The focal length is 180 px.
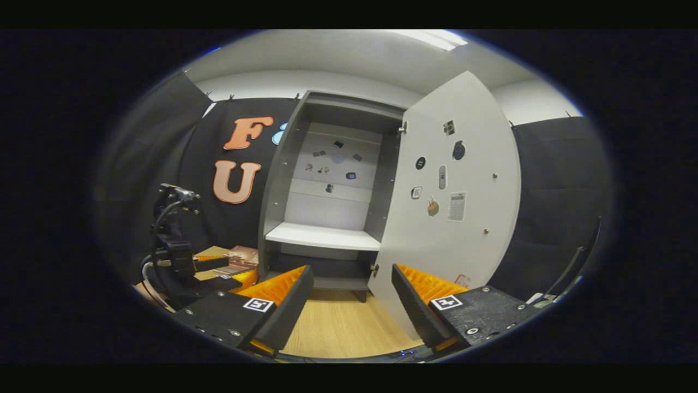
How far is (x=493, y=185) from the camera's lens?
207 mm

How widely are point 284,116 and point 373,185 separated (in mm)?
753

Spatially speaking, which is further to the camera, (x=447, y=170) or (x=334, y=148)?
(x=334, y=148)

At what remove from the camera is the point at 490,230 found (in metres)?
0.205

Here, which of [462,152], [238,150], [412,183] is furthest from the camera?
[238,150]

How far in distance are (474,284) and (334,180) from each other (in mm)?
765

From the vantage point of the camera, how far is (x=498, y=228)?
0.623ft

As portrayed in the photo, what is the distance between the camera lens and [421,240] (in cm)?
39.5

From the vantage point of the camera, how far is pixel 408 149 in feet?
1.702

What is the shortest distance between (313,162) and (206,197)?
2.375 feet

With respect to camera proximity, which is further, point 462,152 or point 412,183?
point 412,183

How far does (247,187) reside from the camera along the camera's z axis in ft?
3.123

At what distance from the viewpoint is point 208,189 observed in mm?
866

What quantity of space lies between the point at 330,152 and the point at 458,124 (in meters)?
0.651

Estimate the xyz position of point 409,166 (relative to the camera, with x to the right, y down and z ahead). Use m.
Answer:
(0.198, -0.162, 0.499)

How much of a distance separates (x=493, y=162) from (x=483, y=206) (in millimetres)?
85

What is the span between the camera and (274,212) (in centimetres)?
60.4

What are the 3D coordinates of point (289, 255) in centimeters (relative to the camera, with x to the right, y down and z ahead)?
(-29.1, 25.4, 91.4)

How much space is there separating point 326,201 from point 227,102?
1064 mm

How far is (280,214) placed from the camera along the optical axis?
0.725 m

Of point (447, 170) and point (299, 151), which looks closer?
point (447, 170)

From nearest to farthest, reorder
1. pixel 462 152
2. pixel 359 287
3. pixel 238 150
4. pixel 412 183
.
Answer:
pixel 462 152, pixel 412 183, pixel 359 287, pixel 238 150

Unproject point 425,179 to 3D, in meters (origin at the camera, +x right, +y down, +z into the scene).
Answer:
(0.206, -0.098, 0.413)
